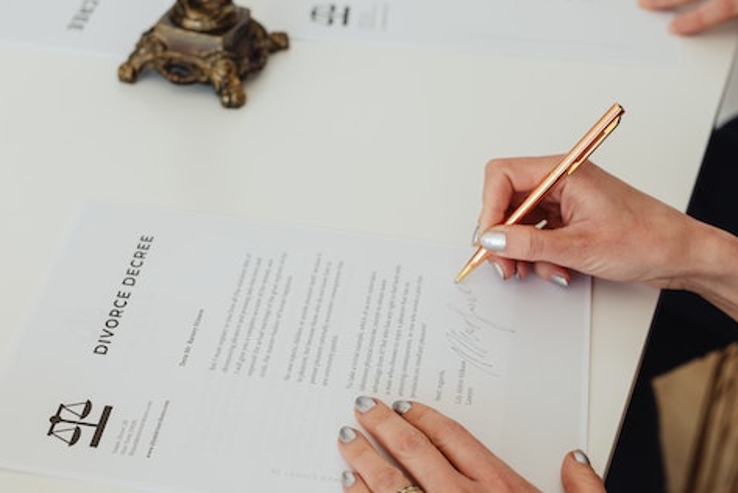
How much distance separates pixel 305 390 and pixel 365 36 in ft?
1.63

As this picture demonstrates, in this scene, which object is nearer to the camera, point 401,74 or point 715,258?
point 715,258

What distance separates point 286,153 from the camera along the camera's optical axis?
3.22ft

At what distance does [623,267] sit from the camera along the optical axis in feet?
2.78

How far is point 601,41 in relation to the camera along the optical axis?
1.12 m

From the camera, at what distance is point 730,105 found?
220cm

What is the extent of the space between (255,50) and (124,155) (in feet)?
0.62

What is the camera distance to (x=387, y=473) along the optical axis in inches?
27.5

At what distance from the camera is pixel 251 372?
2.54ft

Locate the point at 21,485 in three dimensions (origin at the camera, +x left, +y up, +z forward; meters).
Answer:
(0.24, -0.17, 0.70)

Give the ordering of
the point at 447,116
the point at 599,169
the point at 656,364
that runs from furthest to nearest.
the point at 656,364 → the point at 447,116 → the point at 599,169

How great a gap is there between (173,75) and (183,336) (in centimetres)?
35

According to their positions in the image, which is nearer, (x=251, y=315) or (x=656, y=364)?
(x=251, y=315)

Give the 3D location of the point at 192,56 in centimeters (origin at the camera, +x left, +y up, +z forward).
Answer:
(18, 19, 104)

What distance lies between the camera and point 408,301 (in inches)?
32.8

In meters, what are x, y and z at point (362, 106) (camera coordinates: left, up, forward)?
(0.01, 0.14, 1.04)

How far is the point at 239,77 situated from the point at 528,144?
296 millimetres

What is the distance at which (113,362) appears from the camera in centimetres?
78

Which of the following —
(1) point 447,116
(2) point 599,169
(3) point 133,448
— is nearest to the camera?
(3) point 133,448

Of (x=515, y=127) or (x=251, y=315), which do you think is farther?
(x=515, y=127)

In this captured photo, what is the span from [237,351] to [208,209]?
17 cm

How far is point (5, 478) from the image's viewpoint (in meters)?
0.71

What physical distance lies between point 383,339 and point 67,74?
0.49 meters
